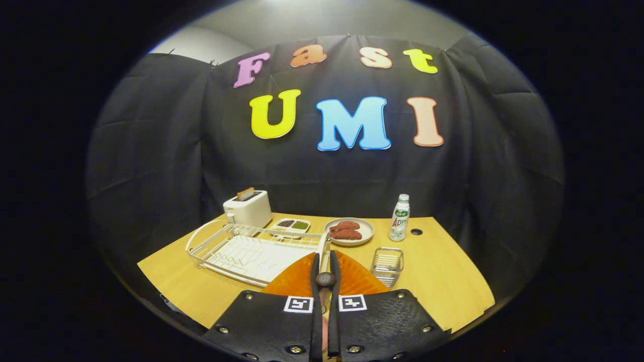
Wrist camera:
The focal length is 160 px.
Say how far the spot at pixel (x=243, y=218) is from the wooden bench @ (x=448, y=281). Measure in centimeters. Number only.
72.6
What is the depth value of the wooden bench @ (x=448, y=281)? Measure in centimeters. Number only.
28.0
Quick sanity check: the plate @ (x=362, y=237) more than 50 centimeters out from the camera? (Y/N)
Y
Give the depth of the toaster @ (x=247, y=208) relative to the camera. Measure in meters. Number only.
0.579
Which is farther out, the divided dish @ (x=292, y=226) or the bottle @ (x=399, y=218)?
divided dish
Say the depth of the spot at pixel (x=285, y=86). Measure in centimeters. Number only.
72.2
